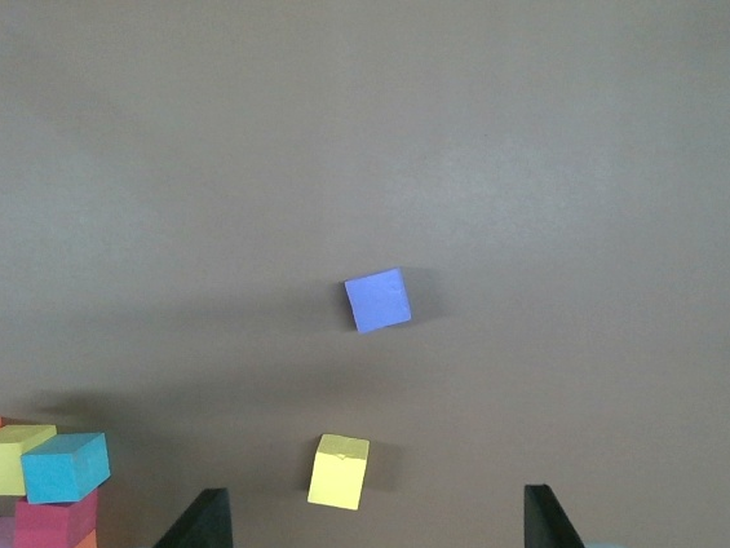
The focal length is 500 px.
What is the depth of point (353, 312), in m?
0.544
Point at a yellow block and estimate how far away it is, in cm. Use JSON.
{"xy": [340, 462], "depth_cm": 56.6}
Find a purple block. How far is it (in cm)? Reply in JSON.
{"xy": [377, 296], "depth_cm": 54.2}
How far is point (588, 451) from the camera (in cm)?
63.0
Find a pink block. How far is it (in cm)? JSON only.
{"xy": [48, 529], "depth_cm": 57.2}
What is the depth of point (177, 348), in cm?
60.7
